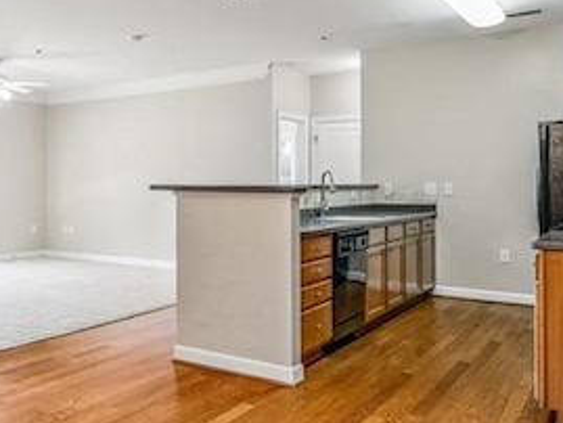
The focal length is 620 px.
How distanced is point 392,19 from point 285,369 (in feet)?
10.7

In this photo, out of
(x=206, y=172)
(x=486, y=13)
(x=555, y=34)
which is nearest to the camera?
(x=486, y=13)

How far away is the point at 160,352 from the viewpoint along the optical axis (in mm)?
3981

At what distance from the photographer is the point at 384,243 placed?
16.4 feet

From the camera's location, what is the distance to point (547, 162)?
16.9ft

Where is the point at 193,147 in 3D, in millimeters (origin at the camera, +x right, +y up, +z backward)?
(-1170, 835, -8009)

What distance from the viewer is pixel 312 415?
3052 millimetres

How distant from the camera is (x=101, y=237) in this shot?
28.2 feet

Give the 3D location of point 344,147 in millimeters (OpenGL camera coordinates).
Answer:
(720, 809, -8076)

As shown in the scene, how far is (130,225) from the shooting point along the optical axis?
8377 mm

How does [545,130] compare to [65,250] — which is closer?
[545,130]

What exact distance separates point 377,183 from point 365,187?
31 centimetres

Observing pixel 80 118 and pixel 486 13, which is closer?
pixel 486 13

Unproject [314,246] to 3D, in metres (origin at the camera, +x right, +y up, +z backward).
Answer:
(0.17, -0.20, -3.81)

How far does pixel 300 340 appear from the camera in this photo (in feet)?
11.8

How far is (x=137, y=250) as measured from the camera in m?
8.34

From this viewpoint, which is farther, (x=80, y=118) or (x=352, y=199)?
(x=80, y=118)

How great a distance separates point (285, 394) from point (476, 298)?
3.36m

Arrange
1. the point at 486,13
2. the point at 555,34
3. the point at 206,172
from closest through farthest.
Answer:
1. the point at 486,13
2. the point at 555,34
3. the point at 206,172

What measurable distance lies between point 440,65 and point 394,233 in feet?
6.50

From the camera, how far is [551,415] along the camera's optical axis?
3.26 m

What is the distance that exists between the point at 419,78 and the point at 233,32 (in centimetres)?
190

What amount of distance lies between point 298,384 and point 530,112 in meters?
3.67
